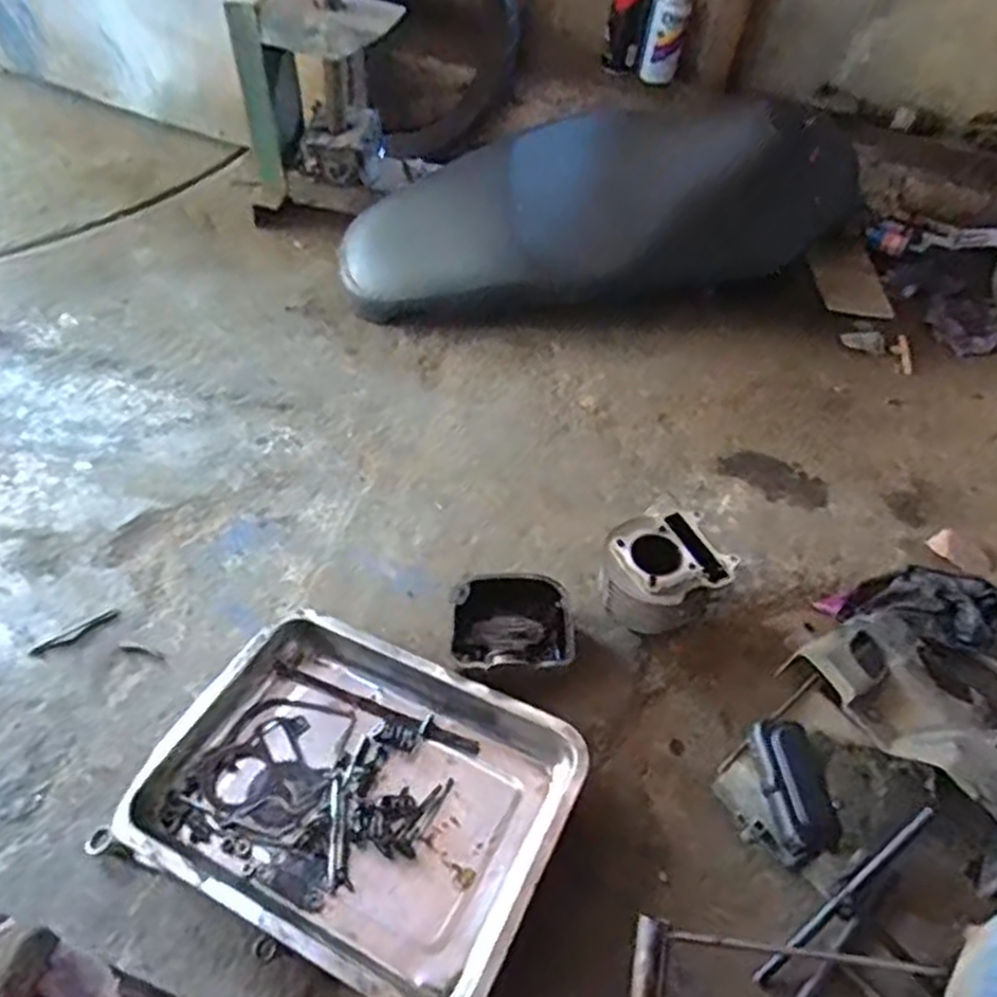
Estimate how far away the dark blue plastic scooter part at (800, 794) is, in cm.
65.4
